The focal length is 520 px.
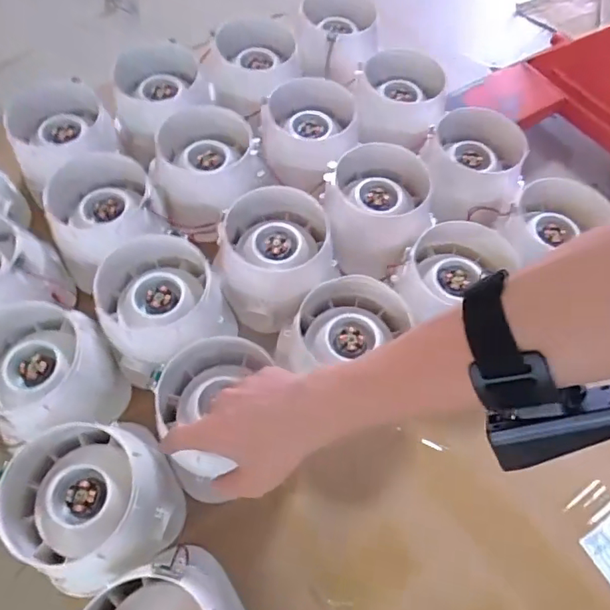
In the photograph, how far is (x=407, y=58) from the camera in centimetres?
70.6

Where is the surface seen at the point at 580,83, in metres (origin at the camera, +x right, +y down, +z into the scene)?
(0.593, -0.477, 1.113)

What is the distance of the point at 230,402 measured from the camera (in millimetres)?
368

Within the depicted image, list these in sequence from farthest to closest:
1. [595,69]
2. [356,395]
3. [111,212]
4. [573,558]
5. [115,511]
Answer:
1. [595,69]
2. [111,212]
3. [573,558]
4. [115,511]
5. [356,395]

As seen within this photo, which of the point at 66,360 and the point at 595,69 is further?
the point at 595,69

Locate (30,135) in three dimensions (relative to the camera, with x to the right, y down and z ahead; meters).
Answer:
(-0.341, -0.210, 0.644)

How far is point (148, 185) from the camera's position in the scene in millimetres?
605

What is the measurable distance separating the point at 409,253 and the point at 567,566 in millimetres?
349

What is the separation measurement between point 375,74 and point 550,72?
614 millimetres

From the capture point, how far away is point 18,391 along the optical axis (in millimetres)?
499

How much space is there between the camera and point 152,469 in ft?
1.49

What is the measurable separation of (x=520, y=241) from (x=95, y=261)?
0.48 m

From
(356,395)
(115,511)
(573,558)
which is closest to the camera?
(356,395)

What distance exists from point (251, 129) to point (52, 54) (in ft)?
4.61

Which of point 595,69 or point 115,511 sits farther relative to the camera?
point 595,69

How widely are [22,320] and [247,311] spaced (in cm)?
23.5

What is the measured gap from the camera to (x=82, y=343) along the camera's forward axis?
505mm

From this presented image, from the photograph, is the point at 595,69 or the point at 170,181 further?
the point at 595,69

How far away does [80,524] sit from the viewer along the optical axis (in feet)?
1.46

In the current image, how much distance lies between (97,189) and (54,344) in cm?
20.3

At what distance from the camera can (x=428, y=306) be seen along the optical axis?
52.4 centimetres

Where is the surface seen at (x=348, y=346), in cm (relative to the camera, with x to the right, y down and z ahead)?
(4.4, 4.2, 52.7)

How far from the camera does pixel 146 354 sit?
52.1cm
